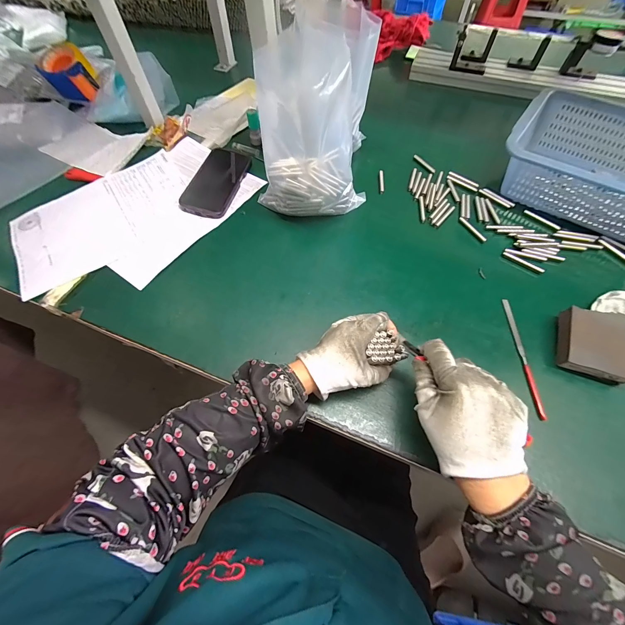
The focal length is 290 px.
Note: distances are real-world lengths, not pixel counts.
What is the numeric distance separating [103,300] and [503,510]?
51.8cm

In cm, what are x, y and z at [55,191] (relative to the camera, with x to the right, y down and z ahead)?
(-50.3, -23.7, 57.4)

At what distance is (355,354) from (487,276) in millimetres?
261

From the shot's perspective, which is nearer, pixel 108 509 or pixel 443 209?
pixel 108 509

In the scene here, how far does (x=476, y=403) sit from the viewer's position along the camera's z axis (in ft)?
0.783

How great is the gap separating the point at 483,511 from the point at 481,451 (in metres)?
0.045

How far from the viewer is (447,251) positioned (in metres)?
0.454

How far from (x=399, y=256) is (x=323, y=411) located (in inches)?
10.20

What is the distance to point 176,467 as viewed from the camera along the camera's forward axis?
26.0 centimetres

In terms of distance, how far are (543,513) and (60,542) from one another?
13.47 inches

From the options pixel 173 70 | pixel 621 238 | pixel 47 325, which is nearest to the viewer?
pixel 621 238

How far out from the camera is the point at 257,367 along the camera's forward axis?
313 millimetres

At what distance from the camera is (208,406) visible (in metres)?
0.282

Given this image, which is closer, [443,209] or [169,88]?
[443,209]

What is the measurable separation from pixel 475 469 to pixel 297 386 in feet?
0.547

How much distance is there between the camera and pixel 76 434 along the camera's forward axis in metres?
0.588

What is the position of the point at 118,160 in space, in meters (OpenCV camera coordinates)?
(-0.390, -0.305, 0.588)

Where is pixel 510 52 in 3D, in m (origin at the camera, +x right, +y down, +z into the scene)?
(0.470, -0.619, 0.696)

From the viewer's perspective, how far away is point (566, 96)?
1.701 ft

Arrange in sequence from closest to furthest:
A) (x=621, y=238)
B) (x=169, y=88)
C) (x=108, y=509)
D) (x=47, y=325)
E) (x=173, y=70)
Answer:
(x=108, y=509), (x=621, y=238), (x=169, y=88), (x=47, y=325), (x=173, y=70)

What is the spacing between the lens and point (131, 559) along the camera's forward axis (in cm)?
20.3

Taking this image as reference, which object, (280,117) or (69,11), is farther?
(69,11)

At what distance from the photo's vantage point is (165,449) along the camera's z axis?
0.254m
